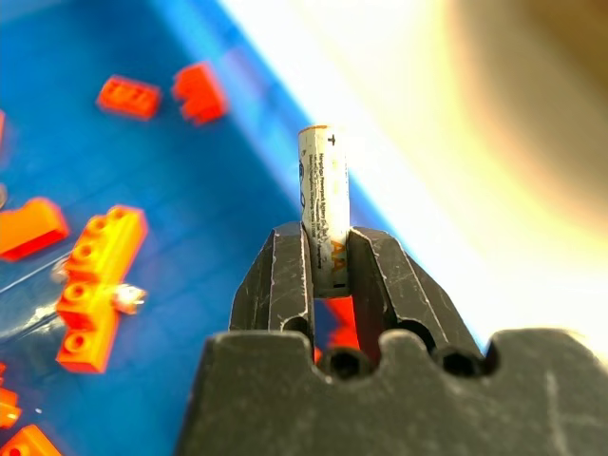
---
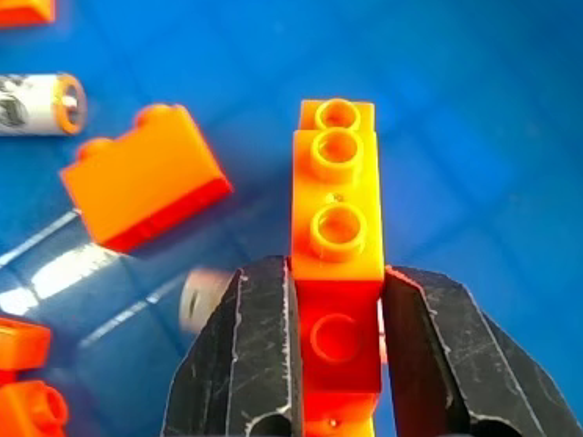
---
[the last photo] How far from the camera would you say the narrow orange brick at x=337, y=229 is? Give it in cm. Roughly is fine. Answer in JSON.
{"value_cm": 11}

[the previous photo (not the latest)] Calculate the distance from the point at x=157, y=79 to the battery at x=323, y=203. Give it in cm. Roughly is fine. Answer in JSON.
{"value_cm": 19}

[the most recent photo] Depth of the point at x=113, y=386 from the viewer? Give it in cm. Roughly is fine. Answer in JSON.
{"value_cm": 14}

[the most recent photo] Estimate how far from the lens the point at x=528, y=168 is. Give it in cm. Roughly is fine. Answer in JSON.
{"value_cm": 14}

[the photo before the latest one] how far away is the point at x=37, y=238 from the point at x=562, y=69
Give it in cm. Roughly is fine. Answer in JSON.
{"value_cm": 38}

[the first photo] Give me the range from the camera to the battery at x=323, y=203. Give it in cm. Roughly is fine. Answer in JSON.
{"value_cm": 10}

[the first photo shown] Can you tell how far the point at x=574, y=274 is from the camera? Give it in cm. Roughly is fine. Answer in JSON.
{"value_cm": 25}

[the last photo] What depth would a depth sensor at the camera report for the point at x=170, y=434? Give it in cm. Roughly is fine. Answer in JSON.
{"value_cm": 7}

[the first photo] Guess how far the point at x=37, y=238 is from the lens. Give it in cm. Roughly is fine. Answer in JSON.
{"value_cm": 19}

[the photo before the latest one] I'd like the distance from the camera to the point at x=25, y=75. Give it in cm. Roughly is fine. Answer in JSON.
{"value_cm": 23}

